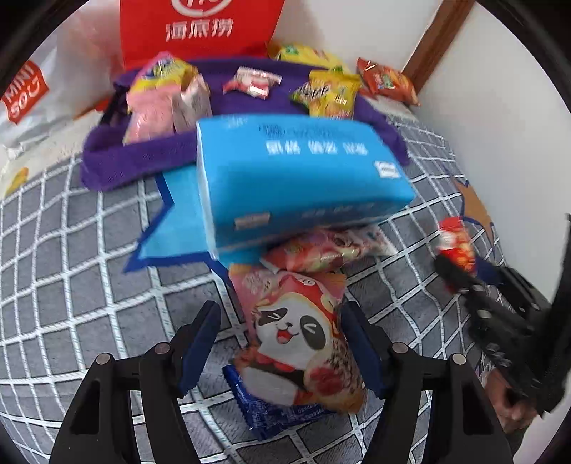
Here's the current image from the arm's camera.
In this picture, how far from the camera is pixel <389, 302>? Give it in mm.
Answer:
166 mm.
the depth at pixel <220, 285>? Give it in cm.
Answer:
14.2 cm.
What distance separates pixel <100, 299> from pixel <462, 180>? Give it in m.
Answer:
0.567 m.
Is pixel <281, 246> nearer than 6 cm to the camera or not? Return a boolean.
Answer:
False
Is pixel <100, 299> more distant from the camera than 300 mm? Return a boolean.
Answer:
False
